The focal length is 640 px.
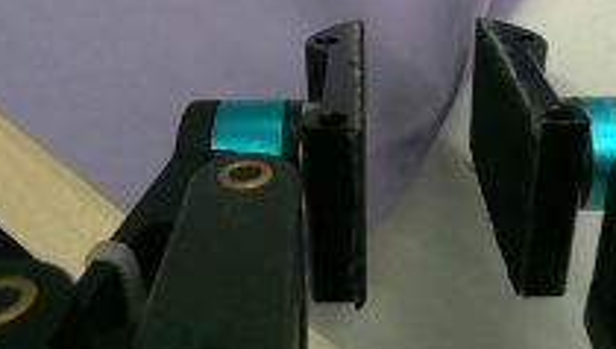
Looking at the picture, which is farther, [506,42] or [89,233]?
[89,233]

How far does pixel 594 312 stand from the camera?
0.250 ft

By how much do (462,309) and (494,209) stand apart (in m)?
0.028

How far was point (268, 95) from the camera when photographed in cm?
12.6

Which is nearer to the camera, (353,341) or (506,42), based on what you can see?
(506,42)

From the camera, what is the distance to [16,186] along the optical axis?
0.139 meters

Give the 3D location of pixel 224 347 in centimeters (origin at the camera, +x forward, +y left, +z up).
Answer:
(5.3, 0.6, -1.4)

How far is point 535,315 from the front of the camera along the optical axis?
11.0cm

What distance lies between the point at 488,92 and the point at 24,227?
0.099 meters

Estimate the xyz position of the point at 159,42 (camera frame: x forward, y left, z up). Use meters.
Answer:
(0.135, 0.031, 0.028)

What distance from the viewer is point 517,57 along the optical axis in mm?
89

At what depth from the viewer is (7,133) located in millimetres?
140

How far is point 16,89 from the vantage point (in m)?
0.140

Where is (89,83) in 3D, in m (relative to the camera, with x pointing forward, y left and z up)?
(0.136, 0.045, 0.019)

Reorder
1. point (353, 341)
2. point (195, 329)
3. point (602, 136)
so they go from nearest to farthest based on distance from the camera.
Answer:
point (195, 329) → point (602, 136) → point (353, 341)

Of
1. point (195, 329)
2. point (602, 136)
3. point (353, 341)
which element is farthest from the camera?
point (353, 341)

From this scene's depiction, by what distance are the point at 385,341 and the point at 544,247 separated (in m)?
0.046

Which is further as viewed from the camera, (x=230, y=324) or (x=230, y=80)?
(x=230, y=80)

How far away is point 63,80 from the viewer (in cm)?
13.7

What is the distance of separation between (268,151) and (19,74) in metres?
0.082

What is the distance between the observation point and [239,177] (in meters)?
0.077

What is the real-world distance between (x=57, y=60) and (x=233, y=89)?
0.039m
